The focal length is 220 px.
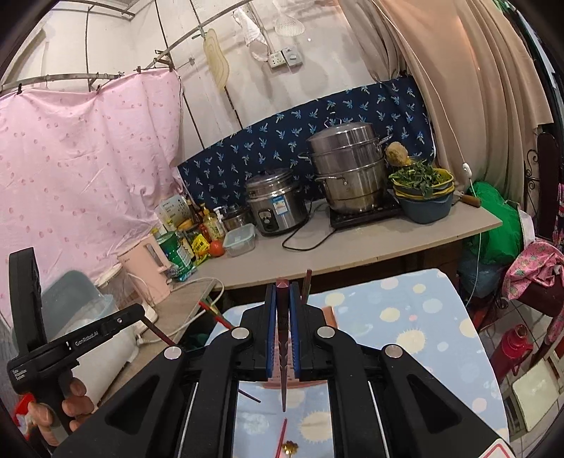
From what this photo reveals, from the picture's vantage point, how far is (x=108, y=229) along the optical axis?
71.4cm

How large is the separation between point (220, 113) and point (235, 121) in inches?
4.60

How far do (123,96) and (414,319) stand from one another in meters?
1.512

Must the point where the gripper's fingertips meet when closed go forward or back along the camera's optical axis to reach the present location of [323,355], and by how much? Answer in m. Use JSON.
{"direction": "back", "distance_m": 0.060}

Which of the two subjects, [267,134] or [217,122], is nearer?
[267,134]

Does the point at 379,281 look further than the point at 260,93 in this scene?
No

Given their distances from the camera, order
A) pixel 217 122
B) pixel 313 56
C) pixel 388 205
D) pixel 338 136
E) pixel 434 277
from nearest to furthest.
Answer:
pixel 434 277
pixel 338 136
pixel 388 205
pixel 313 56
pixel 217 122

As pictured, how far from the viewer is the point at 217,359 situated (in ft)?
0.205

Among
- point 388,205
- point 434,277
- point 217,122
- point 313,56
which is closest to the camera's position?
point 434,277

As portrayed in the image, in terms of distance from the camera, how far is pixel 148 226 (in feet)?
3.216

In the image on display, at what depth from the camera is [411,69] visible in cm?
66.4

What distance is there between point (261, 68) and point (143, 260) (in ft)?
3.790

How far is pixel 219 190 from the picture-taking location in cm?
127.8

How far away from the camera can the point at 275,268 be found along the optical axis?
2.452ft

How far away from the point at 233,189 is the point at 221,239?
0.313 metres

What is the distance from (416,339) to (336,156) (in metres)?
0.610

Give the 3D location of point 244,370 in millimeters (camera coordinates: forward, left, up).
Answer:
(64, 13, -46)

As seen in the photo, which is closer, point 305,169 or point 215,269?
point 215,269

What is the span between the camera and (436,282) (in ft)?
1.471

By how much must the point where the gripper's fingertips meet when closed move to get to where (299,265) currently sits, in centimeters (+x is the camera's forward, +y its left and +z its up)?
(58.0, -5.1, -5.8)

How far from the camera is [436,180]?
0.563 m

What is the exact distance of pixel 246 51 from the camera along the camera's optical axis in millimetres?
918

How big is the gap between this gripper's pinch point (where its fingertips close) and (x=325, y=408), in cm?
32.5

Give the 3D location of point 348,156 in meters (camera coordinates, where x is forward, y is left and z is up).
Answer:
(0.689, -0.222, 0.273)

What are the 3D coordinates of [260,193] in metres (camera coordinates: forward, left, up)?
(0.918, 0.098, 0.183)

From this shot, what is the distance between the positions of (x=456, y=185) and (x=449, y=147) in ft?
0.689

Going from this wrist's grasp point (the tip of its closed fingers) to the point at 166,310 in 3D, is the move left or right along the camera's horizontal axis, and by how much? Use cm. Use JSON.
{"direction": "left", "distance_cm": 41.8}
